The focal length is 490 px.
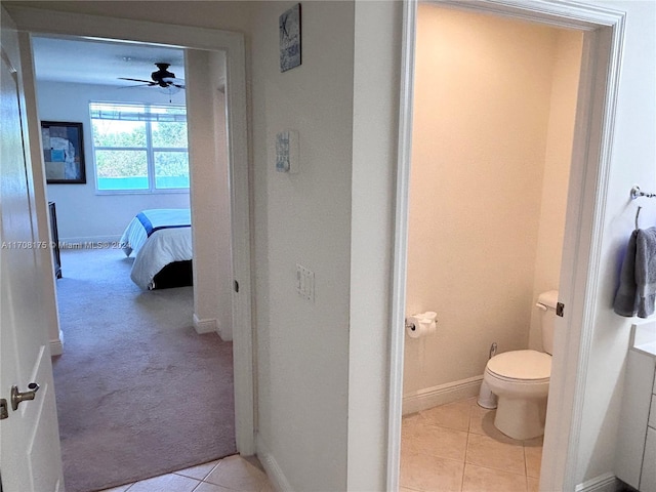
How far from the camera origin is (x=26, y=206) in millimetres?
1710

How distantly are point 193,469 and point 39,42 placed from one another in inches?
160

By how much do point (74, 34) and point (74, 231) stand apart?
21.5 ft

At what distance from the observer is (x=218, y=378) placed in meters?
3.38

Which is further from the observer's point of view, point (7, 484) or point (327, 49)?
point (327, 49)

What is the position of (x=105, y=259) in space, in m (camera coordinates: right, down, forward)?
(-3.07, 0.19, 6.81)

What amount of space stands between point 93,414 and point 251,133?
1.94 m

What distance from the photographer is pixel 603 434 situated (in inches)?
82.9

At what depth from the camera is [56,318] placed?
12.0 feet

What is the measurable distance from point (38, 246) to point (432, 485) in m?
1.99

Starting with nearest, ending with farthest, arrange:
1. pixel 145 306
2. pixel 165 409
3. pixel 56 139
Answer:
pixel 165 409, pixel 145 306, pixel 56 139

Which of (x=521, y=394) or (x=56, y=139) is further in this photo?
(x=56, y=139)

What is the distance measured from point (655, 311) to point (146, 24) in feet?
7.84

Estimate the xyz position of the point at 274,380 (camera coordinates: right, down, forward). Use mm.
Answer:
(-240, 602, 2207)

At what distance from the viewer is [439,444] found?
2611 millimetres

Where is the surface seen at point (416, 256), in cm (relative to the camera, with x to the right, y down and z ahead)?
(49, 6, 275)

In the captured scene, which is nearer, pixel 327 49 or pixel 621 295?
pixel 327 49

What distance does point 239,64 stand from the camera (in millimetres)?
2150

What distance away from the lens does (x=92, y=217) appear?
775cm

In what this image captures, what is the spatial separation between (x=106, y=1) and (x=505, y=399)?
264 cm

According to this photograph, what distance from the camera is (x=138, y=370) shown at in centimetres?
349

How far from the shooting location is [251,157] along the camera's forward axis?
2242 millimetres

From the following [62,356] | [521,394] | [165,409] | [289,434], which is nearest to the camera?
[289,434]
